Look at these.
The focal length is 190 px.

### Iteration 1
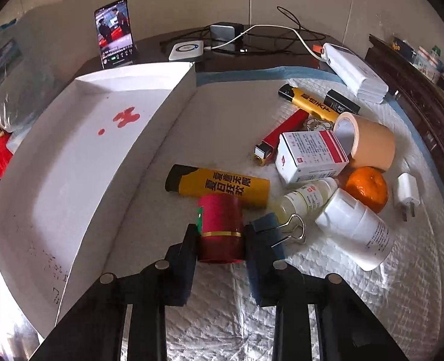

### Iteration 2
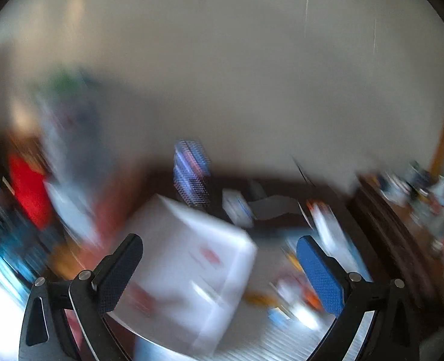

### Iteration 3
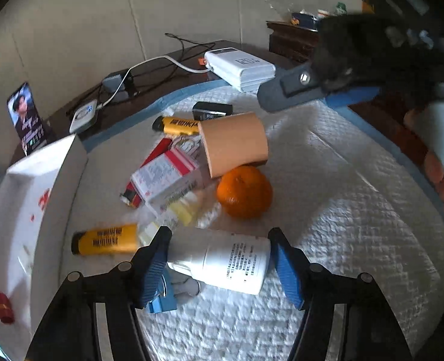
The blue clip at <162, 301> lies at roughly 99 mm from the camera.
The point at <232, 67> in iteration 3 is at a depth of 247 mm.
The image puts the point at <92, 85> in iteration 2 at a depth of 502 mm.
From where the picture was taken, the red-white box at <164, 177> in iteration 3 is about 134 mm away.
